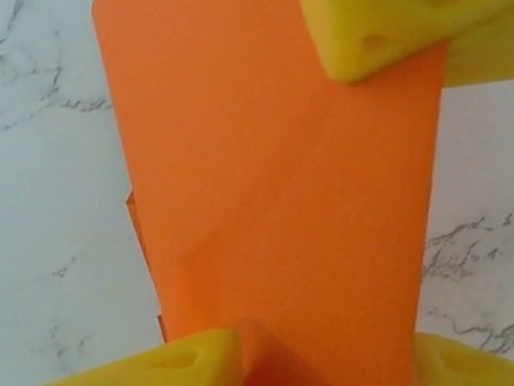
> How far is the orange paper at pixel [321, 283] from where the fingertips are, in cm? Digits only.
1.7
